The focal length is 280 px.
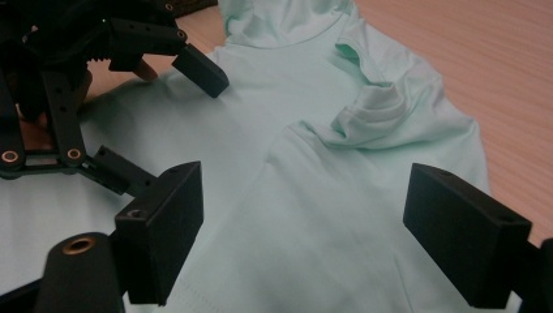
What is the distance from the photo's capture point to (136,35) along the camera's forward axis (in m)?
0.177

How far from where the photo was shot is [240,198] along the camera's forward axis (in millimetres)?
168

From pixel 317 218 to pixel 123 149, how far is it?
0.142 metres

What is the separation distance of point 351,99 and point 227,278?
0.152m

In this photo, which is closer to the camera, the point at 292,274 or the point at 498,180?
the point at 292,274

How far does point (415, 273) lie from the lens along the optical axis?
0.136 meters

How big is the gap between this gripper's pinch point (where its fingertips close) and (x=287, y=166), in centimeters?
6.8

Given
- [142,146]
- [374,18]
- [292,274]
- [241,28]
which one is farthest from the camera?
[374,18]

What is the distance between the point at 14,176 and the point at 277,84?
0.569ft

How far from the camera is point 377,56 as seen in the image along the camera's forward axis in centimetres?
24.6

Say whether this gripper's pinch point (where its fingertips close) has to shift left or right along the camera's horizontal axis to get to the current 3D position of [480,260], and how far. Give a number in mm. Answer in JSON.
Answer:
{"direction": "right", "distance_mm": 41}

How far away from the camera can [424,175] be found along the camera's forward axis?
90mm

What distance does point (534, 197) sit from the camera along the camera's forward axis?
0.157 metres

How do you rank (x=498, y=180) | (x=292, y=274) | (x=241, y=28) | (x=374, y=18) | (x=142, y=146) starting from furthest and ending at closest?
(x=374, y=18) > (x=241, y=28) > (x=142, y=146) > (x=498, y=180) > (x=292, y=274)

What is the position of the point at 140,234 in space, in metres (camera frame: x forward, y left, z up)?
(0.060, 0.029, -0.017)

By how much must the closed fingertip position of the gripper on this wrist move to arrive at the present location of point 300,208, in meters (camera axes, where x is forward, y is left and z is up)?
(0.050, -0.005, -0.023)

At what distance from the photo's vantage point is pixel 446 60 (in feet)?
0.787

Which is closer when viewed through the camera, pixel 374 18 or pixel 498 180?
pixel 498 180

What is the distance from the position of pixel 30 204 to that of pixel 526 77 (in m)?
0.362

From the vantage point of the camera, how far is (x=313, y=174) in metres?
0.176

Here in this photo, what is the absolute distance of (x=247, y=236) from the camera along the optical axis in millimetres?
153

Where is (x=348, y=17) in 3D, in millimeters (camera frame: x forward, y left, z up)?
(296, -76, 146)

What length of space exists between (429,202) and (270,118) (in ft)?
0.454

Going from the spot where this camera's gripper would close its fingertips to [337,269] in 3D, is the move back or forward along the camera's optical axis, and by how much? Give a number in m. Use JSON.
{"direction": "forward", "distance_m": 0.028}

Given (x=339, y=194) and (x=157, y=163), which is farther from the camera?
(x=157, y=163)

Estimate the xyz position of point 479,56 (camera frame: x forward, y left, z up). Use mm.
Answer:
(241, -174, 85)

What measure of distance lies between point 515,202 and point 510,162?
30mm
